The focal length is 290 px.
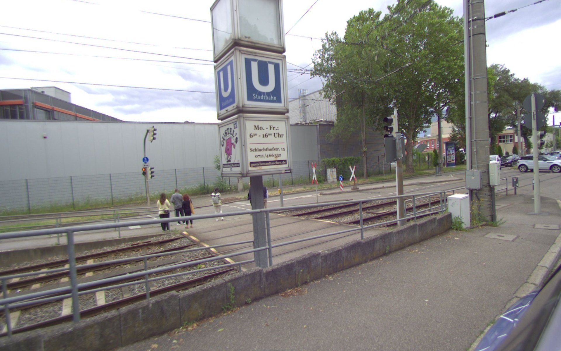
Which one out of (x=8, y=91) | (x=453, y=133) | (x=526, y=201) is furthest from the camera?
(x=453, y=133)

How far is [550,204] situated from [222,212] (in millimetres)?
15039

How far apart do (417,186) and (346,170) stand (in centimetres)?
1415

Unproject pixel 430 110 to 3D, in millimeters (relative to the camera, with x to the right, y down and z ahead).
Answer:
(20853, -8021, 39290)

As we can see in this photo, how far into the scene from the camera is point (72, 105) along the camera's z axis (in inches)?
1610

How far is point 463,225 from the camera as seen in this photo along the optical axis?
7.10 meters

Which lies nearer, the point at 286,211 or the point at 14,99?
the point at 286,211

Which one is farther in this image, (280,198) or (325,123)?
(325,123)

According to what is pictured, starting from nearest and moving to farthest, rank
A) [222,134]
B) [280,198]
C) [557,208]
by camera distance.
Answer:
[222,134] < [557,208] < [280,198]

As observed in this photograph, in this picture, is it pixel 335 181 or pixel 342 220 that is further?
pixel 335 181

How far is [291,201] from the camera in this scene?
1972 centimetres

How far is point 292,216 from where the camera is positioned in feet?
45.3

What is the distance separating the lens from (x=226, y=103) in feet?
13.1

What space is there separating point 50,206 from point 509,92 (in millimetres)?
64128

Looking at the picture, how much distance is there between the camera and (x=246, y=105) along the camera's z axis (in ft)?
11.9

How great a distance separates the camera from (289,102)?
13.1ft

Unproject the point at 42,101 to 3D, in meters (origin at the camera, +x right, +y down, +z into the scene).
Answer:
(-28.32, -8.24, 35.07)

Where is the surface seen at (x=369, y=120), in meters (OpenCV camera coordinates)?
(10.93, -5.83, 34.10)

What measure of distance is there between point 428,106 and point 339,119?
43.5 feet

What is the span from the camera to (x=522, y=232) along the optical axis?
673 cm

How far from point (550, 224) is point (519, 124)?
67780mm

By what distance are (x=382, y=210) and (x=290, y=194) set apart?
36.7 feet

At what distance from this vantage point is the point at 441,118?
139 feet
